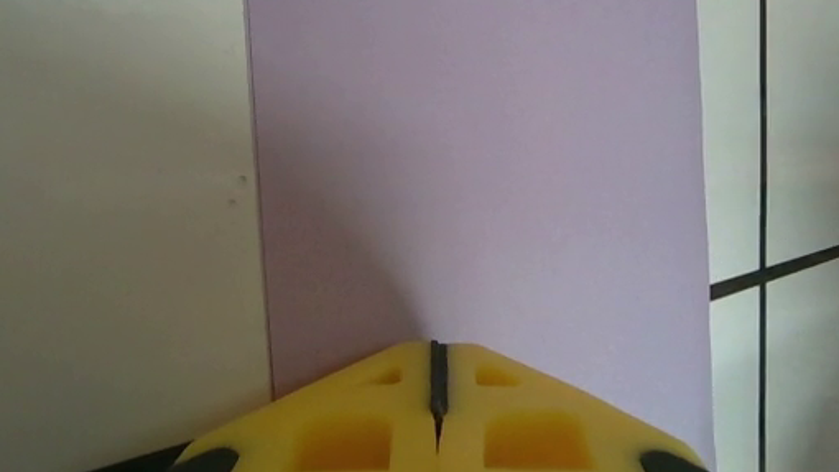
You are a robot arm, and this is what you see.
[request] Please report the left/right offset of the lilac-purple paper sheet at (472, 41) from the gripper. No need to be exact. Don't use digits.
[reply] Right: five millimetres
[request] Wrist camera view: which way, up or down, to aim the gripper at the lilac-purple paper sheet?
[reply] Up
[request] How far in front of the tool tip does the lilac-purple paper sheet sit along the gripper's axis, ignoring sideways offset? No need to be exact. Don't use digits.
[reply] Thirty millimetres
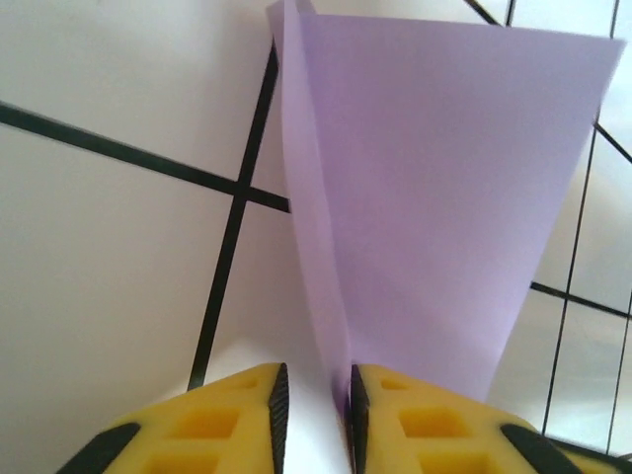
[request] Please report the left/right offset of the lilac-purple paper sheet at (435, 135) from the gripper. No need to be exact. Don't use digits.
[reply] Right: forty-three millimetres
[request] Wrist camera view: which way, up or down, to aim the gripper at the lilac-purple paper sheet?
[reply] Up
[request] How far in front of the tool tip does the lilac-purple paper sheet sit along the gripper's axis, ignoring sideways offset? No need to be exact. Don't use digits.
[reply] Seventy-six millimetres
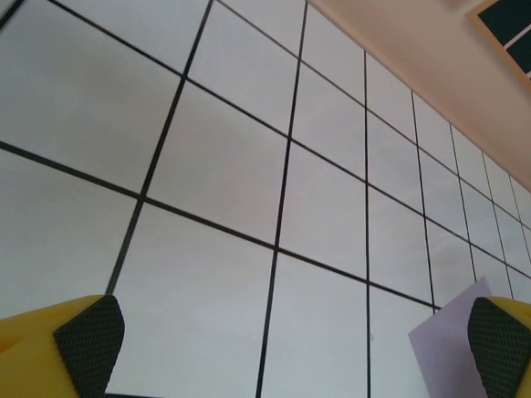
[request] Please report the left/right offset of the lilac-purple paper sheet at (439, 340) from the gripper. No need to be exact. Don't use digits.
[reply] Right: one hundred forty-two millimetres
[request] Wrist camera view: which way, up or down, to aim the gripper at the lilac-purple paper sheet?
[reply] Down
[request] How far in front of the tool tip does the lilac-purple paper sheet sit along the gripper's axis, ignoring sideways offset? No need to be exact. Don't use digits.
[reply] One hundred seventy-four millimetres
